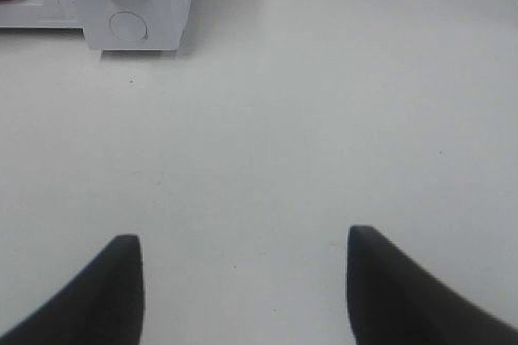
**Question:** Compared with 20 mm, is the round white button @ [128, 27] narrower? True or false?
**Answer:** false

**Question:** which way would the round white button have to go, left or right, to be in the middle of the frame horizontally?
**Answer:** right

